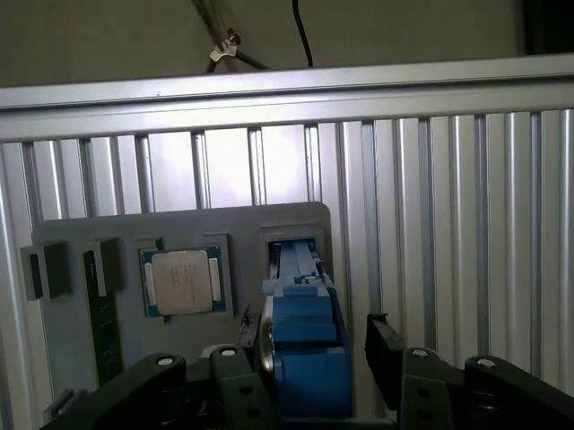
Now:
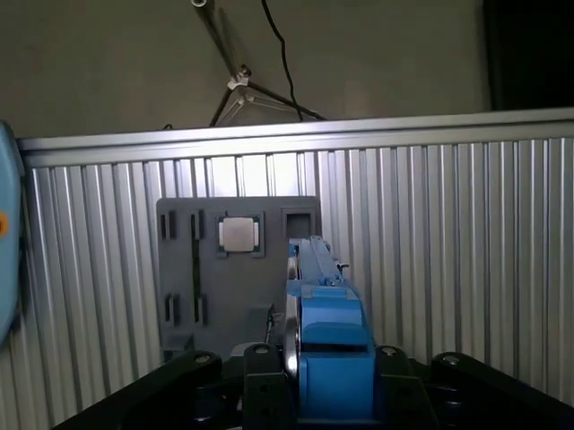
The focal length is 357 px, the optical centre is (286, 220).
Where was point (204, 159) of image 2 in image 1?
[137, 136]
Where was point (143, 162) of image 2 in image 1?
[25, 143]
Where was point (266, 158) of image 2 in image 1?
[250, 134]
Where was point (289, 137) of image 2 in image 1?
[290, 96]
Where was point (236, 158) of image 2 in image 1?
[194, 134]
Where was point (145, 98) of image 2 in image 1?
hidden
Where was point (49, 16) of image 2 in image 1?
out of view
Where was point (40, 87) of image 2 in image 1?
out of view
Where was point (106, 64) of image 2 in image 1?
[65, 37]
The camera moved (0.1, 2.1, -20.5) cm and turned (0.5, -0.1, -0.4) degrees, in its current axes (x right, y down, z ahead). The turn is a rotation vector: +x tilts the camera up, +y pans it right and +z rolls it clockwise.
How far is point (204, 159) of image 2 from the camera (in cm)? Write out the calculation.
In image 1: (137, 136)
Lens distortion: small
Corrected for the turn = (137, 136) rotated by (-0.5, 0.1, 0.4) degrees = (139, 138)
Parallax in x = 139 - 204 = -65 px
Pixels from centre = 139 - 286 = -147 px
Depth = (focal length * move right - pixels from centre * move ahead) / parallax = (357 * 0.1 - (-147) * (-20.5)) / (-65) = (35.7 - 3013.5) / (-65) = -2977.8 / (-65) = 45.8 cm
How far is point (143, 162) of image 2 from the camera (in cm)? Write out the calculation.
In image 1: (25, 143)
Lens distortion: small
Corrected for the turn = (25, 143) rotated by (-0.5, 0.1, 0.4) degrees = (27, 145)
Parallax in x = 27 - 143 = -116 px
Pixels from centre = 27 - 286 = -259 px
Depth = (focal length * move right - pixels from centre * move ahead) / parallax = (357 * 0.1 - (-259) * (-20.5)) / (-116) = (35.7 - 5309.5) / (-116) = -5273.8 / (-116) = 45.5 cm
